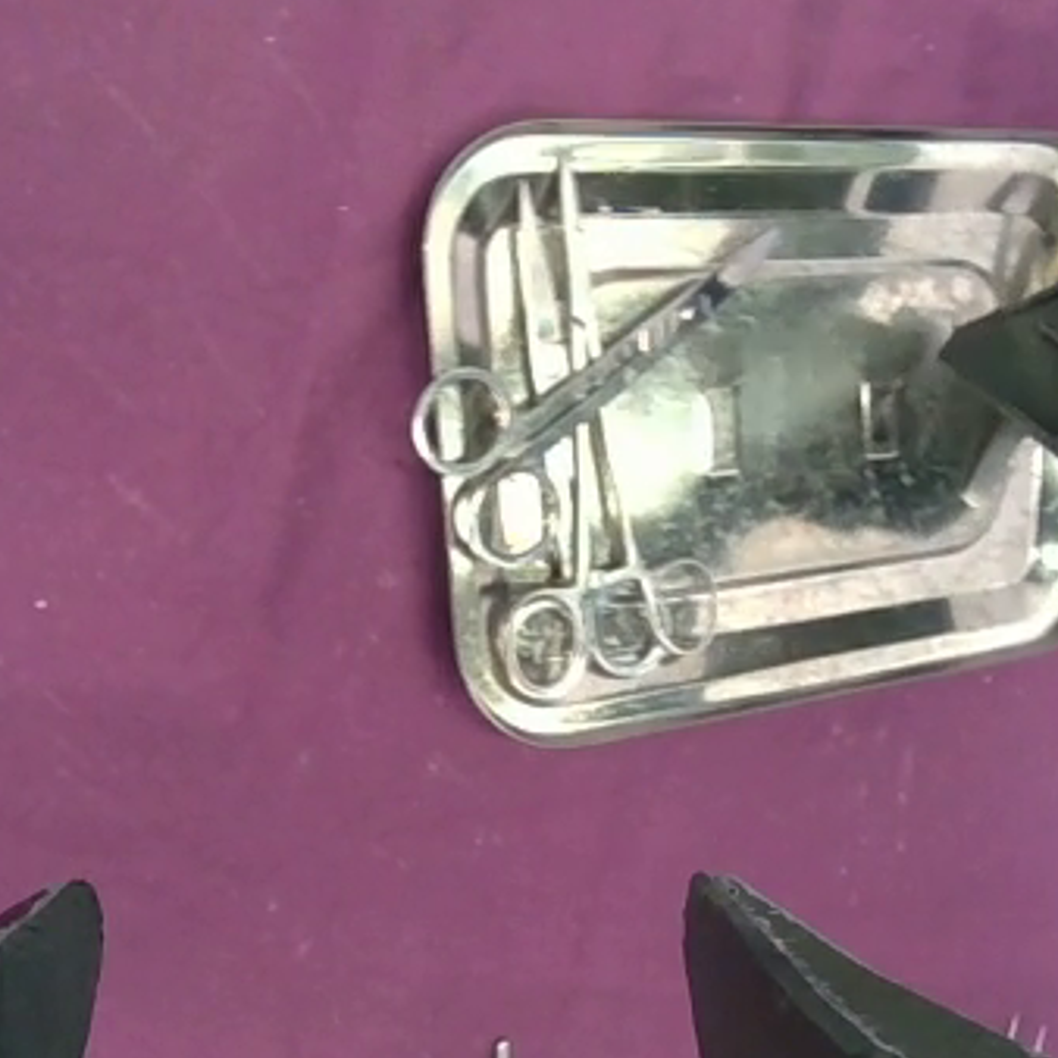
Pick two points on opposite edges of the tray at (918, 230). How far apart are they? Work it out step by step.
Actual size ~ 16.7 cm
Opposite edges: (765, 130), (771, 703)
Apparent size = sqrt((771 - 765)**2 + (703 - 130)**2) = 573 px
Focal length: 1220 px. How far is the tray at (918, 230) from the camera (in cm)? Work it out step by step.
Distance from the camera = focal length * actual size / apparent size = 1220 * 16.7 / 573 = 35.6 cm
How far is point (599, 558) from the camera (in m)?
0.35
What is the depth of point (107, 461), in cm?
29.5
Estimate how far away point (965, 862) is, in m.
0.43
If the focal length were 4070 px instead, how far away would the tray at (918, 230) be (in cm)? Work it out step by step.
Distance from the camera = focal length * actual size / apparent size = 4070 * 16.7 / 573 = 118.6 cm
